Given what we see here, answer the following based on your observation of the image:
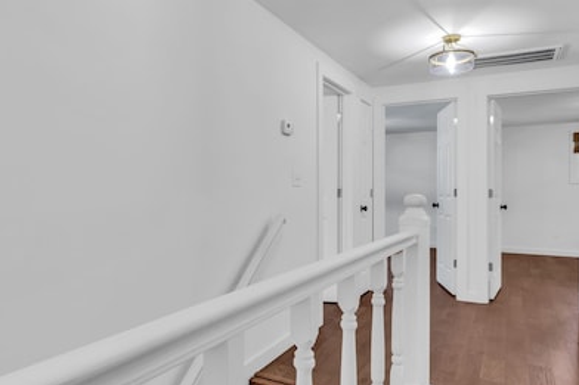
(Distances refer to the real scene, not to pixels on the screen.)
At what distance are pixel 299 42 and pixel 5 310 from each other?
2.38 metres

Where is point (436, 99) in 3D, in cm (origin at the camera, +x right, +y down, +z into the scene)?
(133, -85, 418)

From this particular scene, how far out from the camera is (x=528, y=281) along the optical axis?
506 cm

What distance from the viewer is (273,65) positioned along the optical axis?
8.81ft

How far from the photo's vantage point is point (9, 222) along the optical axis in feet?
4.10

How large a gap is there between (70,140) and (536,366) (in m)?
2.73

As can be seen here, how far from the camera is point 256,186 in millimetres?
2477

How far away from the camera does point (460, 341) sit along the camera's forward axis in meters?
3.06

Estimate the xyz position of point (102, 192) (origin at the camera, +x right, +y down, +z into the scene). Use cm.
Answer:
(-65, 0, 154)

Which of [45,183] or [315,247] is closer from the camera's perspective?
[45,183]

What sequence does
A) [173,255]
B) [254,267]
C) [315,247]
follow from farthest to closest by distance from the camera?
[315,247] → [254,267] → [173,255]

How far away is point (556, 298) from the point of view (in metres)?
4.29

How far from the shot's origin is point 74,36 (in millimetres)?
1444

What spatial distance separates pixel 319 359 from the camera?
8.90 ft

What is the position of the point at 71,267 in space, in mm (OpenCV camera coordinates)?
(-706, 244, 1424)

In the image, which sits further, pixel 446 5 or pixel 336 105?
pixel 336 105

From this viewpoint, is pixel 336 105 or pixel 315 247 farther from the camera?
pixel 336 105

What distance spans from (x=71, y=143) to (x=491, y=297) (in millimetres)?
3863

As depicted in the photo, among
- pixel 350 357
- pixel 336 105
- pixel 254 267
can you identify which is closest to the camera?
pixel 350 357

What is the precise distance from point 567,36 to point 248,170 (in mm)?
2326

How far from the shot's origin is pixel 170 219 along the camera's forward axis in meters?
1.85

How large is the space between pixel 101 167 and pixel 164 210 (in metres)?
0.36

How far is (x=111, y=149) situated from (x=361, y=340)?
219 centimetres
